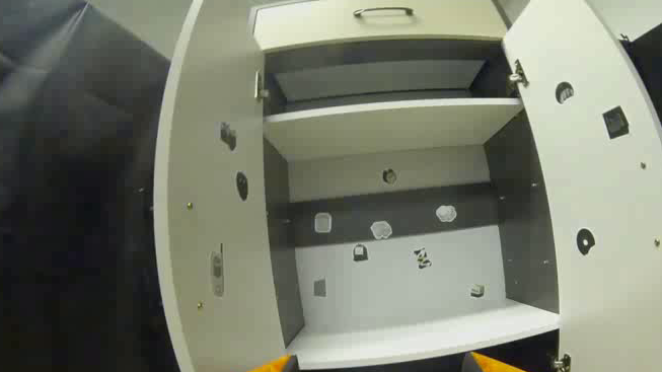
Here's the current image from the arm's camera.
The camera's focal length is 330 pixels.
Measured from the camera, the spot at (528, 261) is 497 mm away.
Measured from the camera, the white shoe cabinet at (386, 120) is 543 mm away.
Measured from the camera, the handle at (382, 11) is 520 mm away.
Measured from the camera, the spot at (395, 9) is 518 mm away.
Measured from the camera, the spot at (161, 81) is 961 mm away.
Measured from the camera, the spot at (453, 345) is 376 mm away.
